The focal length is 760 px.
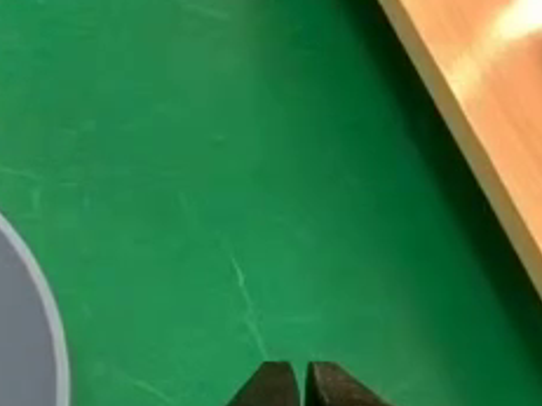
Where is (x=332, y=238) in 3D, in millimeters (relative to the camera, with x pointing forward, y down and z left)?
(312, 15, -25)

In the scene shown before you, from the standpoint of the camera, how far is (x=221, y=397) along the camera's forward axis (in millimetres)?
264

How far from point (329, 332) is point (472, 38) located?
0.464 ft

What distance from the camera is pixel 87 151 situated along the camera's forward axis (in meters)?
0.303

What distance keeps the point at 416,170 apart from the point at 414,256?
0.147ft

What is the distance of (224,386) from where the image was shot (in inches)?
10.48

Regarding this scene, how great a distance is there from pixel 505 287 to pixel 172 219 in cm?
14.3

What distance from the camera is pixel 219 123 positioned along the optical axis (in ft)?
1.076

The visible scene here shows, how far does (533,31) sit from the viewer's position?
34.7 cm

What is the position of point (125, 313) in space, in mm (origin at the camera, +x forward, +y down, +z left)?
(271, 40, 53)

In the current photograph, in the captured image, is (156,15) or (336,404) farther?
(156,15)

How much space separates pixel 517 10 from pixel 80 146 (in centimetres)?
20.2

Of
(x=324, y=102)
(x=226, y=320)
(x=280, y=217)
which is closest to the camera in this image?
(x=226, y=320)

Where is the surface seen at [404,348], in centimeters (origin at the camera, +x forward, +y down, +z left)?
(29.4, 5.7, -5.2)

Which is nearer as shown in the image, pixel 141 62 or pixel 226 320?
pixel 226 320

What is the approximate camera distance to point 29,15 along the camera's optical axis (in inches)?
13.06

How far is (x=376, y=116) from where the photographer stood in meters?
0.354

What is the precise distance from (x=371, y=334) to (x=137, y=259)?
0.095 m

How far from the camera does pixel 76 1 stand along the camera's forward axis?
0.343 m

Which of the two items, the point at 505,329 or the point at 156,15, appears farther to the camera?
the point at 156,15

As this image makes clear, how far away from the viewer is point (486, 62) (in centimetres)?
32.8

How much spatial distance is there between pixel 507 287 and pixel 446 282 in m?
0.028

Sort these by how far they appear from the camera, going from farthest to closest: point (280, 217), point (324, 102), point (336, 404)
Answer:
1. point (324, 102)
2. point (280, 217)
3. point (336, 404)
